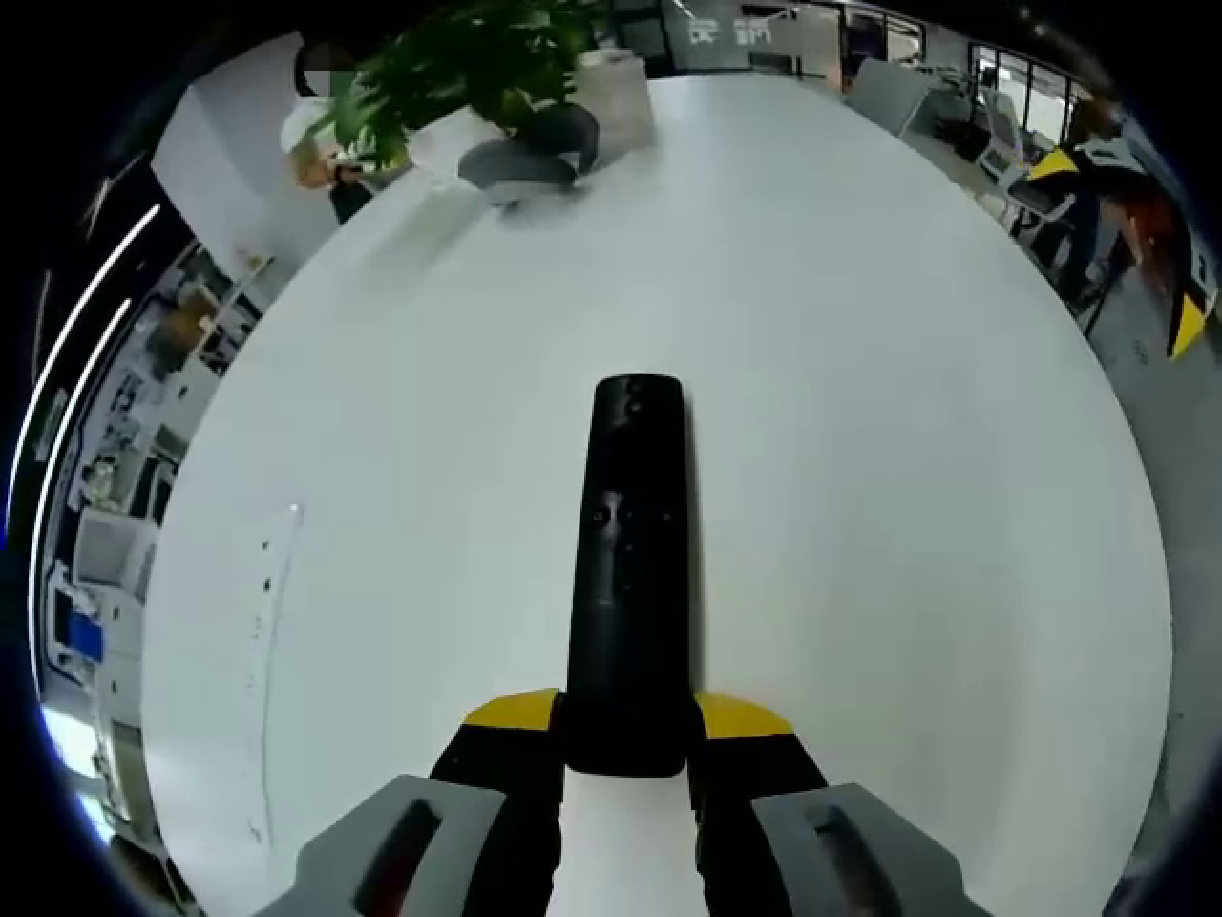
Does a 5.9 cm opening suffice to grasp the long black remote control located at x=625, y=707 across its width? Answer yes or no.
yes
